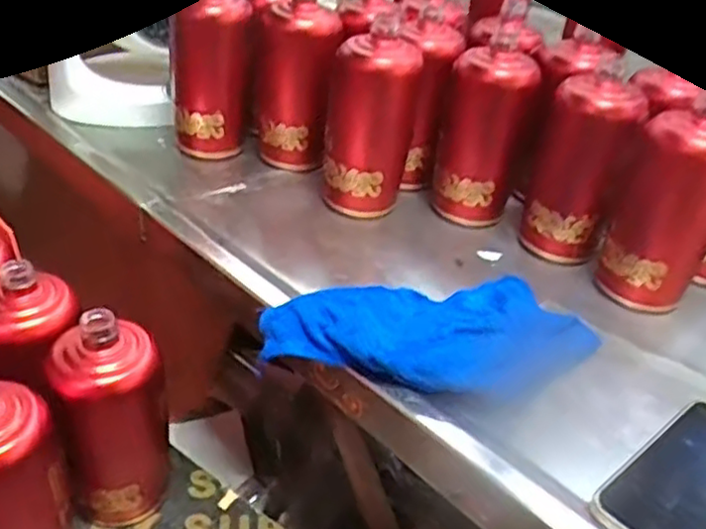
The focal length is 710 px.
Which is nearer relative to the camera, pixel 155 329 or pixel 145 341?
pixel 145 341

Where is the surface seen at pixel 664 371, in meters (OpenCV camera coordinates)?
(0.246, 0.085, 0.559)

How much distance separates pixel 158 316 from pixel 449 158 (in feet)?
1.813

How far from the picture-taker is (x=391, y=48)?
24.96 inches

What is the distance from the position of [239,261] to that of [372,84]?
0.656 feet

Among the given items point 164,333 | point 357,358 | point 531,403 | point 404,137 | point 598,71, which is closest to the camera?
point 357,358

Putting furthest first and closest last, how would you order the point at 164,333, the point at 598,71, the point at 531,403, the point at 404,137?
the point at 164,333 > the point at 404,137 > the point at 598,71 > the point at 531,403

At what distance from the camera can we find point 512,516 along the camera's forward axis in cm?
43.7

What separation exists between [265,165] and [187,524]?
368 millimetres

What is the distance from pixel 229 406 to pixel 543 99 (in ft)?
1.989

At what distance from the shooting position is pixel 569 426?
1.732ft

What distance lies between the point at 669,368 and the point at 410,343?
0.227m

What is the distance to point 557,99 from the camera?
629 millimetres

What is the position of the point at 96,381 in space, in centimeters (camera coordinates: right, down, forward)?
(-18.3, 8.4, 50.7)

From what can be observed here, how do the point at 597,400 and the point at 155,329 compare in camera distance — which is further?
the point at 155,329

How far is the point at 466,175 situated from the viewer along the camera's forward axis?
0.684m

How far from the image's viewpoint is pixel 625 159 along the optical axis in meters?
0.581

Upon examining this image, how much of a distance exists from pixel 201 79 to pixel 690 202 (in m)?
0.473

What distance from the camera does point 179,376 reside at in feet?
3.415

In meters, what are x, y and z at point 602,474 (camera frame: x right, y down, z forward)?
(0.178, 0.150, 0.506)

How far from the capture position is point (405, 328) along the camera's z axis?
0.500 m

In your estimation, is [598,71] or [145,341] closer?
[145,341]

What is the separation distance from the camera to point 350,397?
0.515 meters
